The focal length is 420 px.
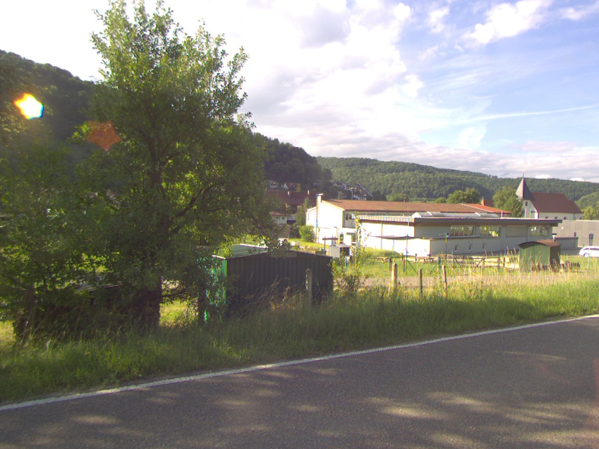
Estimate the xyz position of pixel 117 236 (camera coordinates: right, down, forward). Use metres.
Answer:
(-2.56, 0.16, 5.95)

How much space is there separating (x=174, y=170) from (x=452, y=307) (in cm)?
509

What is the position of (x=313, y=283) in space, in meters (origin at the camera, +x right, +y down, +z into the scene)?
(0.32, 1.25, 9.33)

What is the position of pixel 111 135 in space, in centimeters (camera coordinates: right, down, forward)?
(-287, -130, 649)

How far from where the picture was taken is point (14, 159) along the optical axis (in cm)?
550

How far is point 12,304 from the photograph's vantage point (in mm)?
5870

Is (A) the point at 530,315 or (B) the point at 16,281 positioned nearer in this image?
(B) the point at 16,281

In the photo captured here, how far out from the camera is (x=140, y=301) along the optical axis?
686 cm

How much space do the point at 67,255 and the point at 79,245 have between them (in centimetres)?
95

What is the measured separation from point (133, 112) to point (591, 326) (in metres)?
7.65

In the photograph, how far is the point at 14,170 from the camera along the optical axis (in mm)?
6036

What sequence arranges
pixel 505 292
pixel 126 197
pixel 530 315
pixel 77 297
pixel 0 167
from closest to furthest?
pixel 126 197, pixel 77 297, pixel 0 167, pixel 530 315, pixel 505 292

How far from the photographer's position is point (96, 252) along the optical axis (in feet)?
18.5

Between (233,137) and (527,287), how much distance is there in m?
7.02

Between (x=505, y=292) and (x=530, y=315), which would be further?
(x=505, y=292)

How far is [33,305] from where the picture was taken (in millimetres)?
7254

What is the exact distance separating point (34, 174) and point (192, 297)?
114 inches

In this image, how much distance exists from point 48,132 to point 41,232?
4.32 ft

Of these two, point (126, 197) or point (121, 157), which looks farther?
point (121, 157)

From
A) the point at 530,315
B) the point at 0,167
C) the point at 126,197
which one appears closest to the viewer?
the point at 126,197

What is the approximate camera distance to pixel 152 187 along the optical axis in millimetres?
6866

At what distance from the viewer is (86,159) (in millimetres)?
6088

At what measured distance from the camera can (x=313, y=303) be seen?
27.0 feet
